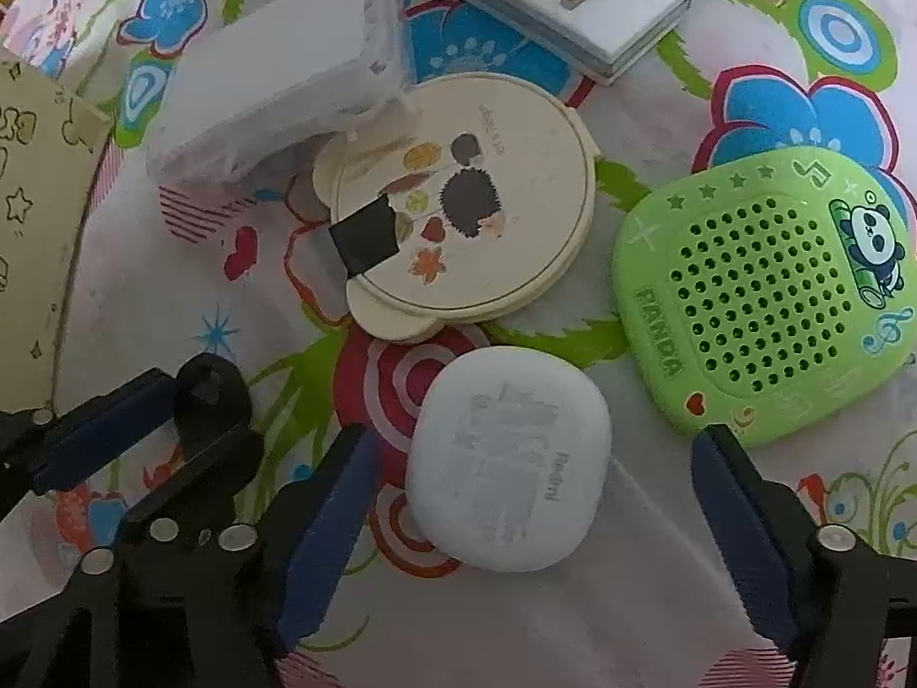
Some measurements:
(1) To make the panda speaker bump the compact by a sideways shove, should the shove go rightward or leftward, as the camera sees it?
Solution: Leftward.
(2) A tray lid slides in from the camera's right side. Which is hidden last: the compact or the panda speaker?
Solution: The compact.
